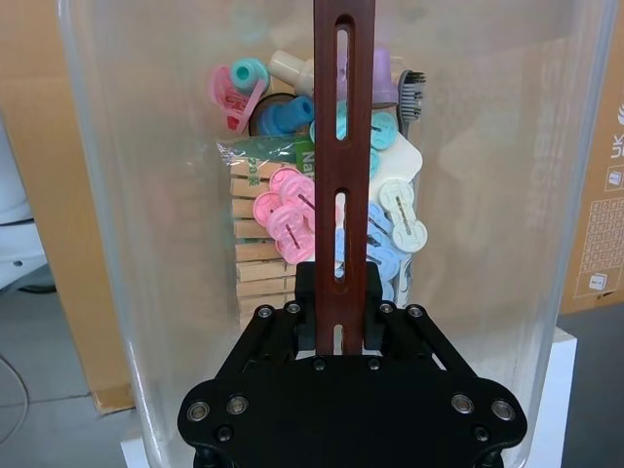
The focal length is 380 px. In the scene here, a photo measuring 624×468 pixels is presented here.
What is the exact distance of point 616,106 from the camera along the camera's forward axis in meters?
0.41

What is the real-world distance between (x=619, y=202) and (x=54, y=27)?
59.1cm

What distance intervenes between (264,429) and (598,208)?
1.620ft

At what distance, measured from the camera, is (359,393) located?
11.1cm

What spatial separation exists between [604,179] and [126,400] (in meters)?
0.57

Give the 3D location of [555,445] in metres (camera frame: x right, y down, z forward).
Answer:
(0.319, 0.274, 0.493)

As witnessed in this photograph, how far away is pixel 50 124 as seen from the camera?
0.992 feet

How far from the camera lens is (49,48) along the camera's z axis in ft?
0.95

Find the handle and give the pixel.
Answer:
(343, 146)

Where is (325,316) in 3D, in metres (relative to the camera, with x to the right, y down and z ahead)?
(0.006, 0.033, 0.153)

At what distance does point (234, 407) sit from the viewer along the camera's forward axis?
109mm

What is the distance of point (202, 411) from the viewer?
0.11 metres

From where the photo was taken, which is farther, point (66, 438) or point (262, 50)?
point (66, 438)

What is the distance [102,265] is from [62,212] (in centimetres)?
5.6

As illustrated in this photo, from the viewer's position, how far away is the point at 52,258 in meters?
0.33

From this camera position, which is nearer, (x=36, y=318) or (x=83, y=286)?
(x=83, y=286)

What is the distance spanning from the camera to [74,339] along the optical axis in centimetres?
35.5

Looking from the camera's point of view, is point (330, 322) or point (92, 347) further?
point (92, 347)
